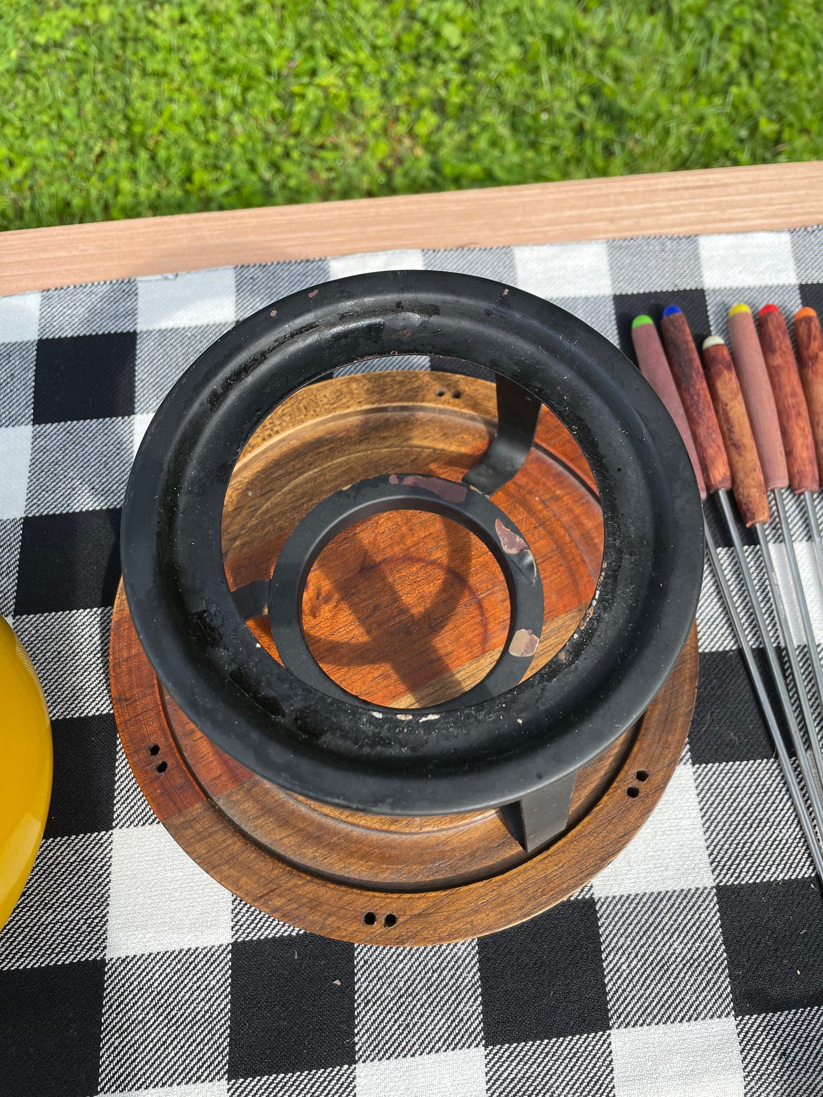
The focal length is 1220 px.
Q: How wide should I open the fingers to get around the wooden base?
A: Around 21.9 cm
